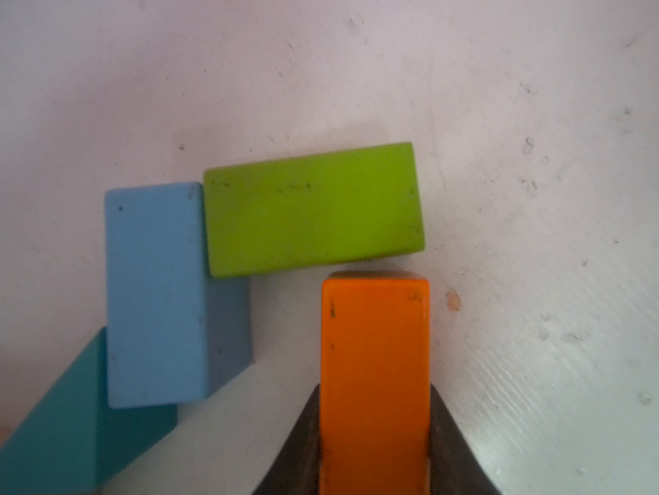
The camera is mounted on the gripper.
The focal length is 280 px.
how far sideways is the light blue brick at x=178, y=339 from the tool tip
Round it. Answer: Left: 5 cm
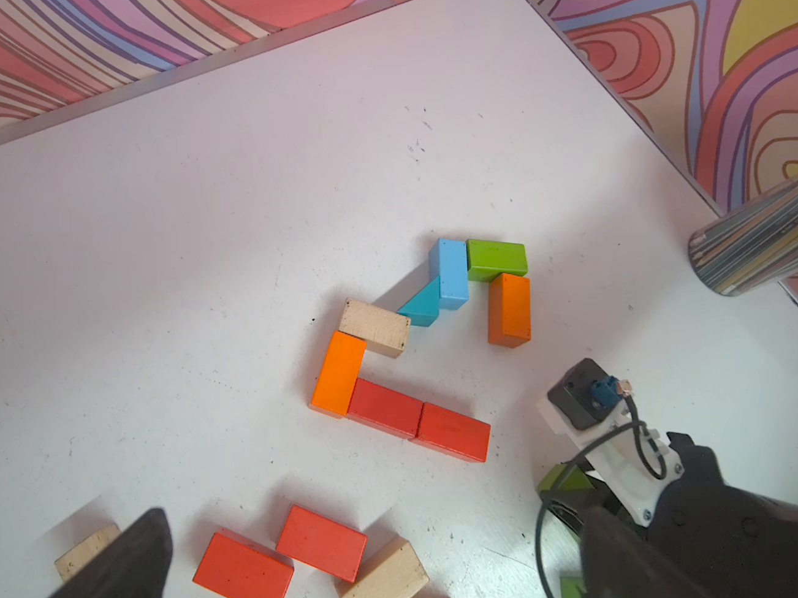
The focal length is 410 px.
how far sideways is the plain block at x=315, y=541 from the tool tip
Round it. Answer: Left: 4 cm
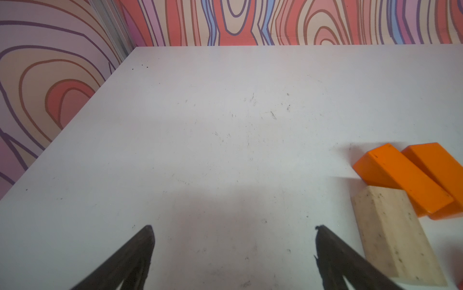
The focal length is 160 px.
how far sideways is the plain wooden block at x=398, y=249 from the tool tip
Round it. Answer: Right: 12 cm
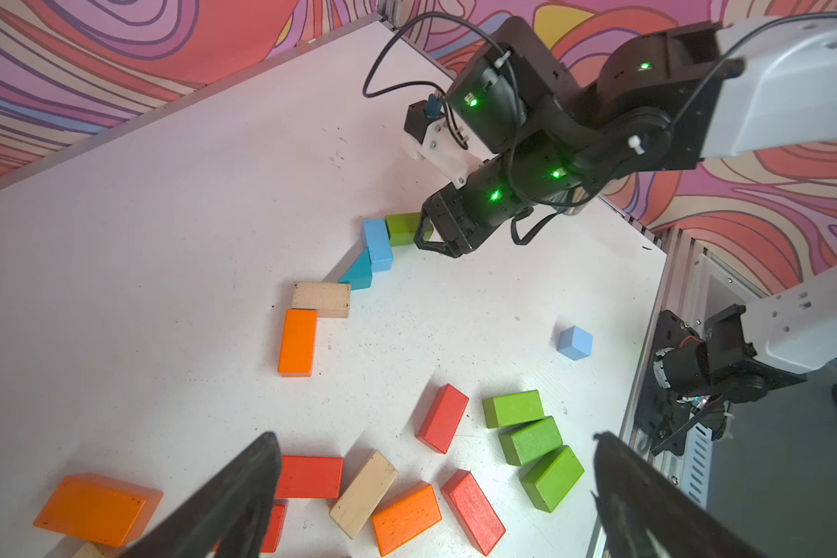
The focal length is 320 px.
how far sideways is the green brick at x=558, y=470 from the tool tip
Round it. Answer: Right: 13 cm
